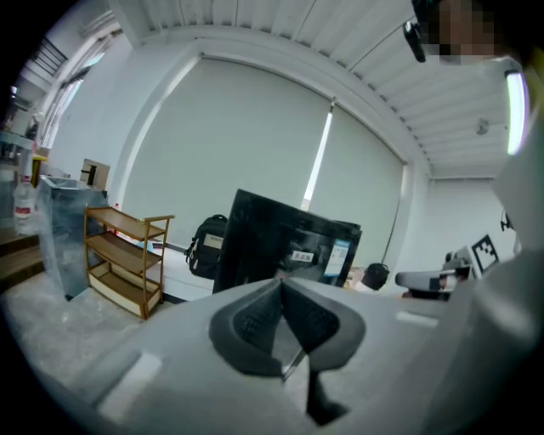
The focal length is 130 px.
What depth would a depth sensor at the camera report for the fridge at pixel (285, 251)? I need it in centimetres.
28.4 cm.
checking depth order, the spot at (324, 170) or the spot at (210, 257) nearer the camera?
The spot at (210, 257).
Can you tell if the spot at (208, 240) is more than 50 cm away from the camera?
Yes.
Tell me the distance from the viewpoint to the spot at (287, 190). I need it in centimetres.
120.6 cm.
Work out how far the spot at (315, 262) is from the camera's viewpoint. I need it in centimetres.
31.7 cm.
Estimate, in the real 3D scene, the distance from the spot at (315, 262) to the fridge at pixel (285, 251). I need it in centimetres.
9.9 cm.
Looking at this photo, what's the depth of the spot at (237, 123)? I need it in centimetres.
100.6 cm.
